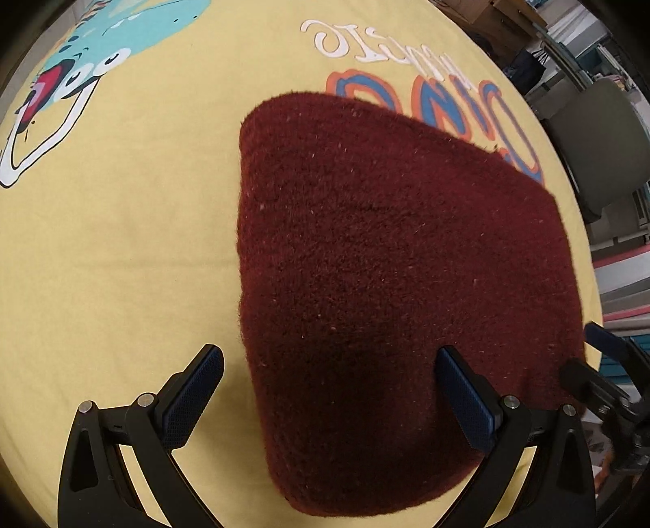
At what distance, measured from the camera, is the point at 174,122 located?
0.141 metres

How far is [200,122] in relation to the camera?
0.145 metres

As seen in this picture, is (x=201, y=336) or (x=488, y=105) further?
(x=488, y=105)

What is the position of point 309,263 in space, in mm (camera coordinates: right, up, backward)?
(-9, 5, -117)

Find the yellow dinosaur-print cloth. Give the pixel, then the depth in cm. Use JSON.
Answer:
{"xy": [121, 243], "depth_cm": 12.2}

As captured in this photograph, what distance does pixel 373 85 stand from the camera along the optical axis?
0.616ft

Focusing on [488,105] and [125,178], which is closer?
[125,178]

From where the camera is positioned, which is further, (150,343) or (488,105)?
(488,105)

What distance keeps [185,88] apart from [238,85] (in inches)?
1.99

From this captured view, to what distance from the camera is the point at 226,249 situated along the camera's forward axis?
13.8cm

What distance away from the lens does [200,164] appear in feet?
0.463

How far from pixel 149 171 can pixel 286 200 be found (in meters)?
0.111

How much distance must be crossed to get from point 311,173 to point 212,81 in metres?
0.153

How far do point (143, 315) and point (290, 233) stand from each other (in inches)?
4.09

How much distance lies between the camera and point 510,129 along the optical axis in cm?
24.8

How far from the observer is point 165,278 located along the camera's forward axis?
127mm

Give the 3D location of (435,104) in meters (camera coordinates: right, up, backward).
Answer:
(0.111, 0.176, -0.197)

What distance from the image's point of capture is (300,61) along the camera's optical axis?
17.6 cm
